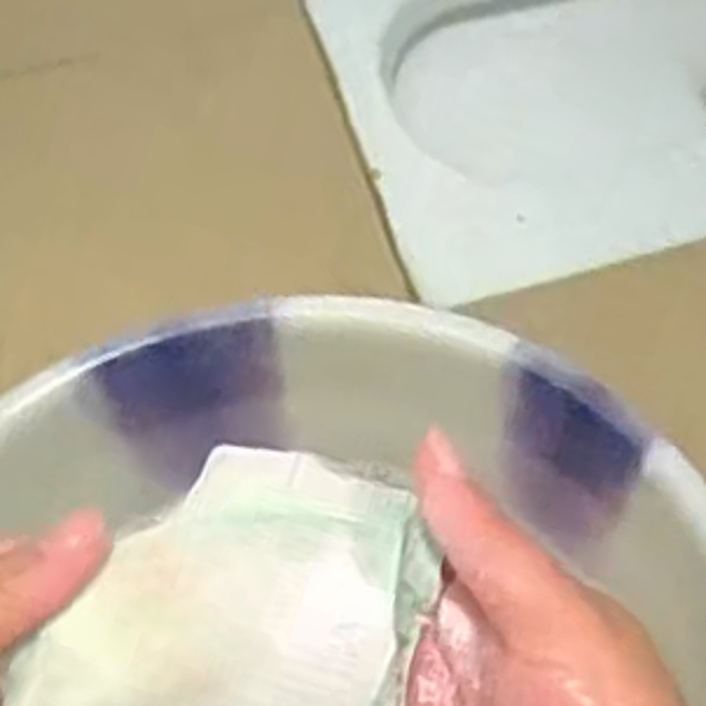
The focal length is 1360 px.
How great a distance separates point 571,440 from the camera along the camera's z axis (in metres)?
0.683

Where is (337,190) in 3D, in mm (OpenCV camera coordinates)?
(-10, -113, 965)

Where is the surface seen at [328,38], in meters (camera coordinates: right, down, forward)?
(-0.017, -0.234, 1.034)

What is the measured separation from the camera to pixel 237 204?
0.970m

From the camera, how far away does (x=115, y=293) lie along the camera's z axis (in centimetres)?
93.7

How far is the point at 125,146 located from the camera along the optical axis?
99.7 cm

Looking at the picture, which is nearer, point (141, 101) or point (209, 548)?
point (209, 548)

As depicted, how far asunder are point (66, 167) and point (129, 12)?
0.144 m

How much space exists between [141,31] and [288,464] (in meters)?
0.786

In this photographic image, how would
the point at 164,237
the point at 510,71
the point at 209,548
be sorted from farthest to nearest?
the point at 510,71 > the point at 164,237 > the point at 209,548

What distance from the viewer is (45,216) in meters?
0.968

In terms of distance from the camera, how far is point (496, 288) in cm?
91.9

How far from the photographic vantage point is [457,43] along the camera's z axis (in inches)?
45.74

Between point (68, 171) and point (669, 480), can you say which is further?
point (68, 171)

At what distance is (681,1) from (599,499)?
62.5cm

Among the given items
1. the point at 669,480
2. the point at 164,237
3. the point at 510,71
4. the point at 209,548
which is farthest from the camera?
the point at 510,71

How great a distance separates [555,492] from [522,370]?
0.065 meters

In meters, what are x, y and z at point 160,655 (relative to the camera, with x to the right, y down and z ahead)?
(-0.042, 0.066, 0.295)

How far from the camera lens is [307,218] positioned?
3.146 ft

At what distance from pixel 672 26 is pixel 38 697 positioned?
1.002 metres

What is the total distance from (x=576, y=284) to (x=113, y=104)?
1.199ft

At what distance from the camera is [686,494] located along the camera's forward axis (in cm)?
65.6

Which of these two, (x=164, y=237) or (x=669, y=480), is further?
(x=164, y=237)
